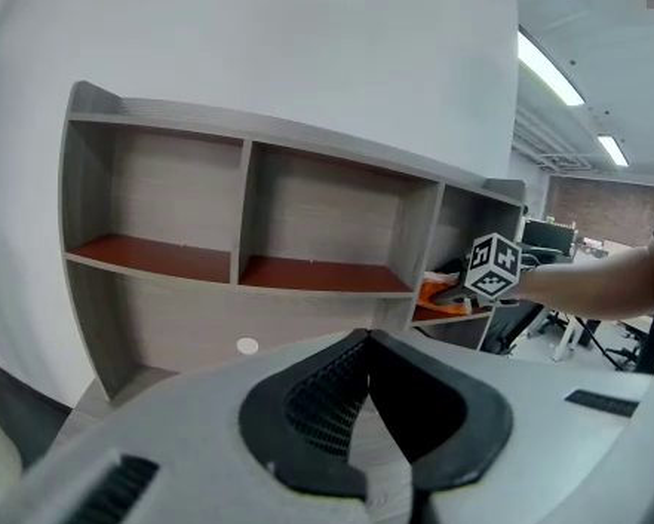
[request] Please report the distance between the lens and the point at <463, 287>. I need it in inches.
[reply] 15.2in
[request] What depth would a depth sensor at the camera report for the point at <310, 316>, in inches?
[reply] 20.9in
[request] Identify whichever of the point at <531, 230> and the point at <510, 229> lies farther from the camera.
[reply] the point at <531, 230>
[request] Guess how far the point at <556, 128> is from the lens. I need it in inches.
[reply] 75.1in
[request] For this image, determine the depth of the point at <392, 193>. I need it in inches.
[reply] 17.9in
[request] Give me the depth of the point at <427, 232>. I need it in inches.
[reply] 14.3in
